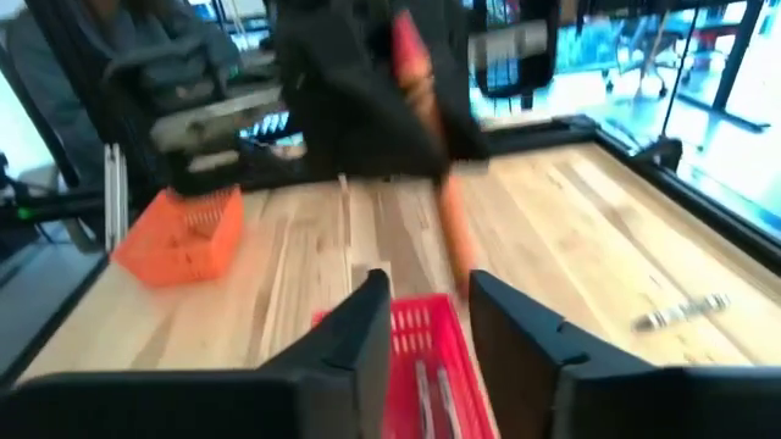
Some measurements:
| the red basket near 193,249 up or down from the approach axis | down |
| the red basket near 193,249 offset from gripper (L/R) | left 23.2 centimeters |
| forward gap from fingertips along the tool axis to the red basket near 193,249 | 28.7 centimeters |
